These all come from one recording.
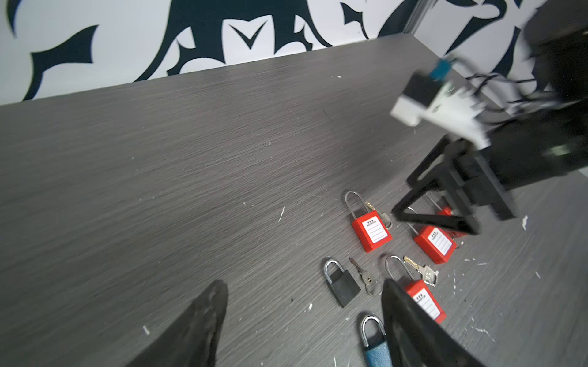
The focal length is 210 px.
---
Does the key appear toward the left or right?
Right.
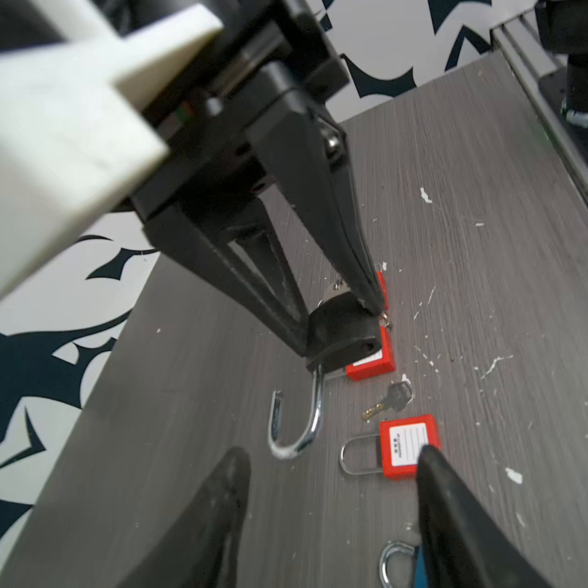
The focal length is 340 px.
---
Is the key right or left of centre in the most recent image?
Right.
